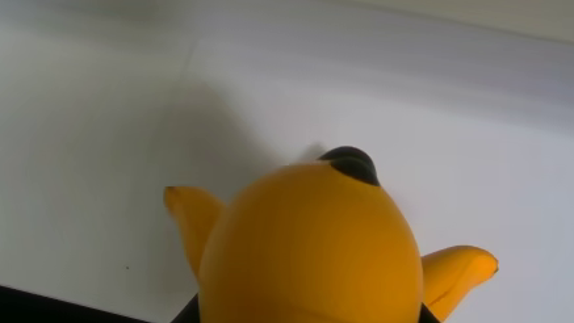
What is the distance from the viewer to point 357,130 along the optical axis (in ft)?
0.730

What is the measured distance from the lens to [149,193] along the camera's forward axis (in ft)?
0.677

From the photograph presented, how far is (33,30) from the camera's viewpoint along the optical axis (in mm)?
242

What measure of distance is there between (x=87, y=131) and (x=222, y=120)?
7.0 centimetres

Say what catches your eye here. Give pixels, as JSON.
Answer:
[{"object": "orange plush toy", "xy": [309, 261]}]

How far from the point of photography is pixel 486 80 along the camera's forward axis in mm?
236

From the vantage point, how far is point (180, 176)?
210mm

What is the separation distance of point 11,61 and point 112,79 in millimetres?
60

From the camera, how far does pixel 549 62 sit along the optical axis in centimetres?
24.3

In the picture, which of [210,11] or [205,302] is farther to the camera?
[210,11]

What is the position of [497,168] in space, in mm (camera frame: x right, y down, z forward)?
(106, 4, 216)

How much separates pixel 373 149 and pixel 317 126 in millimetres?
31

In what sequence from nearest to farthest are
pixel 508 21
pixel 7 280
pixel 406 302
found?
1. pixel 406 302
2. pixel 7 280
3. pixel 508 21

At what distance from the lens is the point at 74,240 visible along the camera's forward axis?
197 millimetres

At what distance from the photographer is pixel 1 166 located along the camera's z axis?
0.210m

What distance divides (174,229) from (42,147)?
8.3 centimetres

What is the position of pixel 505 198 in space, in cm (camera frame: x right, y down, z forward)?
(10.7, 1.8, 21.0)

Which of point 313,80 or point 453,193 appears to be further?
point 313,80
